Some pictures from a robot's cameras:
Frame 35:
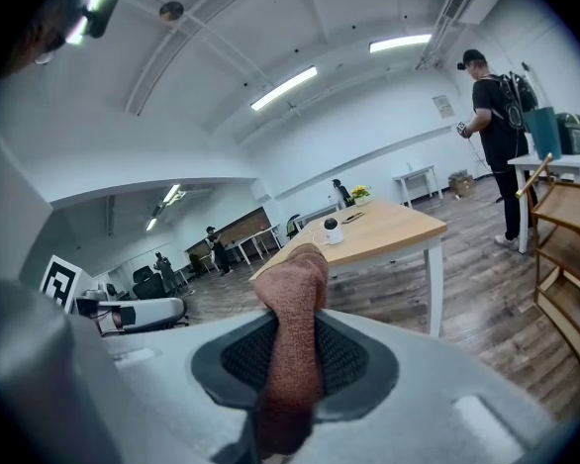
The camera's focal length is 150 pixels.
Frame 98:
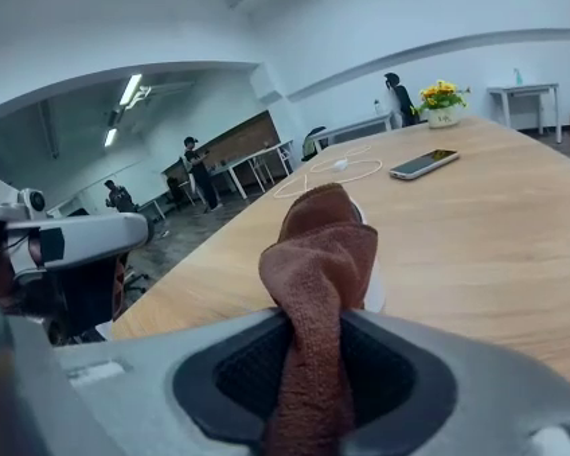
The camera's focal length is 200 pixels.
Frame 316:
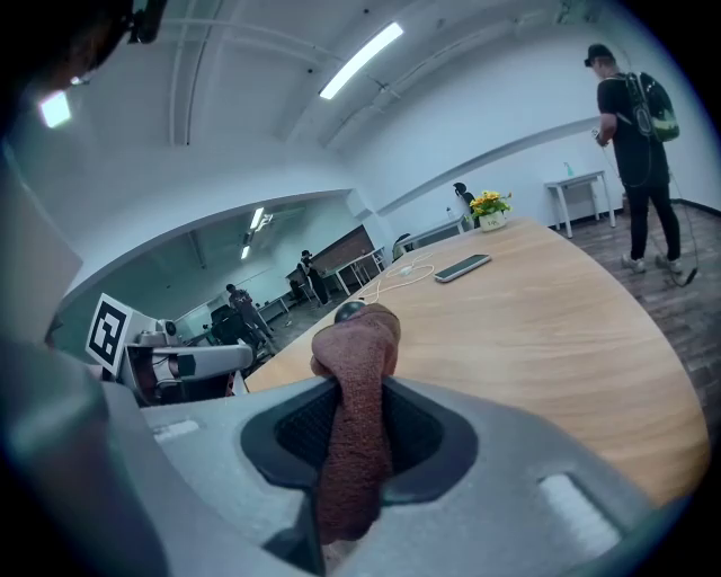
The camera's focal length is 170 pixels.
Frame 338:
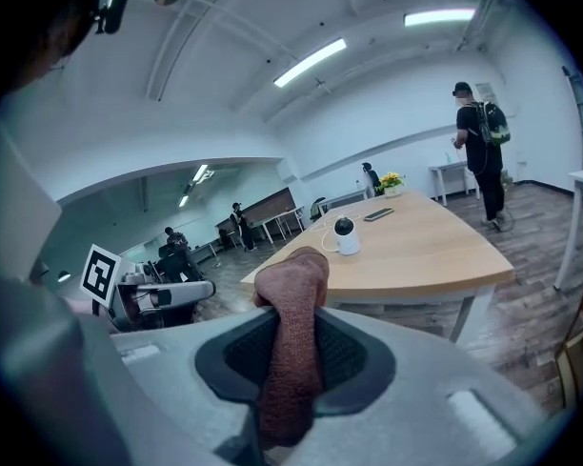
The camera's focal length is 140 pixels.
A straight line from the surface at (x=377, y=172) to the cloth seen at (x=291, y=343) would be 3.5 metres long.
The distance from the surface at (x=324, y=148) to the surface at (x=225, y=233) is 4.7 metres.
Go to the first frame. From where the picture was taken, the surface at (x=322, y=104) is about 2.9 metres away.
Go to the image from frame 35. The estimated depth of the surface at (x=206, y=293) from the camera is 3.3 metres.
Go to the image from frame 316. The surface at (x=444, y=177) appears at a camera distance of 2.4 metres.
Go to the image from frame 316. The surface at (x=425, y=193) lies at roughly 2.7 metres from the camera.
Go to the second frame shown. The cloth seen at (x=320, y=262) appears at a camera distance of 0.1 metres.
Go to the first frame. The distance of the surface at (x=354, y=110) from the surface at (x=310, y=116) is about 1.1 metres.
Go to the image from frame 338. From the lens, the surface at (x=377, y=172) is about 2.7 metres away.
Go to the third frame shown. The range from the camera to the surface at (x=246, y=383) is 0.4 metres.
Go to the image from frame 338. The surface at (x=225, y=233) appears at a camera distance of 5.6 metres.
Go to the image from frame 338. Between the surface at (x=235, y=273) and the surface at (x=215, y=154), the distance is 2.4 metres.
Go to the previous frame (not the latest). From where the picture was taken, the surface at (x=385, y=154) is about 2.6 metres away.
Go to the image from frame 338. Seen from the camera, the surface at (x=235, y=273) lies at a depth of 3.1 metres.
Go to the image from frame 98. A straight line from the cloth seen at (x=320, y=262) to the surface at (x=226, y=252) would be 0.3 metres long.
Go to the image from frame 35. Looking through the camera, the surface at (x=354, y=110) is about 2.7 metres away.
